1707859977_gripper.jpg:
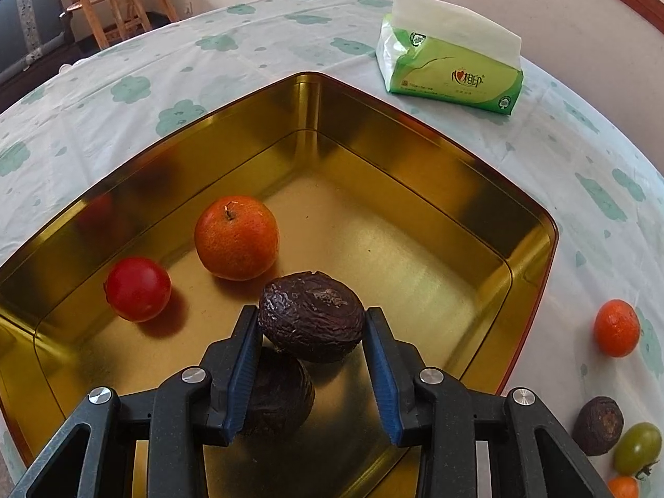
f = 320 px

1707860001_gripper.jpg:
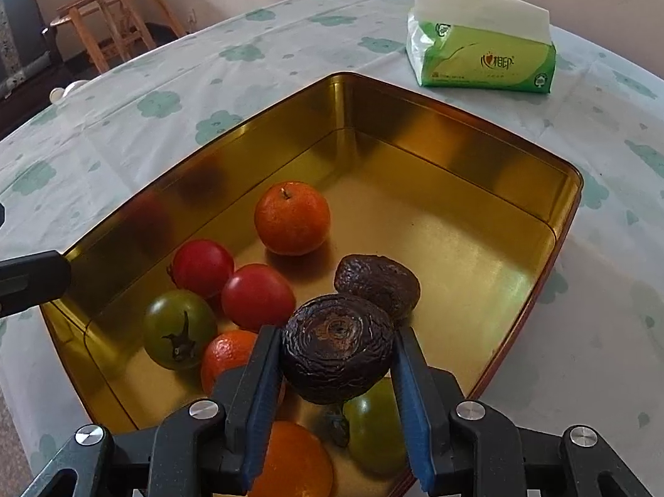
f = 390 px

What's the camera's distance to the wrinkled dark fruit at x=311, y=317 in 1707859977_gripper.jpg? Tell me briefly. Depth: 103 mm.
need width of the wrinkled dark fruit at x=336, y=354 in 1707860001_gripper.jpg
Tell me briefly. About 36 mm, judging by the image.
